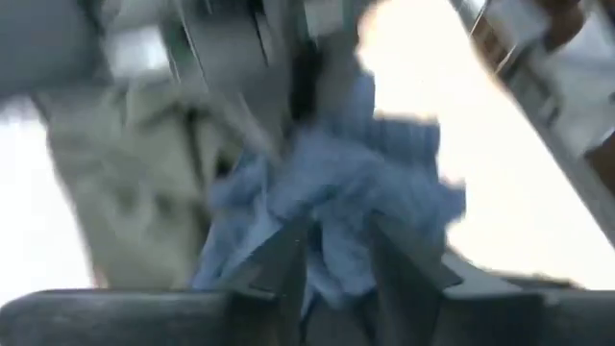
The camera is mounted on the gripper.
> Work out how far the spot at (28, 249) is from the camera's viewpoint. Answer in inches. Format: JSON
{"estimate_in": 11.5}
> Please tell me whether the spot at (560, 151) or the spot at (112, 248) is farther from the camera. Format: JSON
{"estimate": "spot at (112, 248)"}
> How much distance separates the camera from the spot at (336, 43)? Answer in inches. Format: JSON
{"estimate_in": 4.5}
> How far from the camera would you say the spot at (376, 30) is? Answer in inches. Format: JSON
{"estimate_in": 12.4}
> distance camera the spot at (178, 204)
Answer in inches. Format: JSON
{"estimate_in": 11.8}
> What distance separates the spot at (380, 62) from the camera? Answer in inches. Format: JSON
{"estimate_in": 12.1}
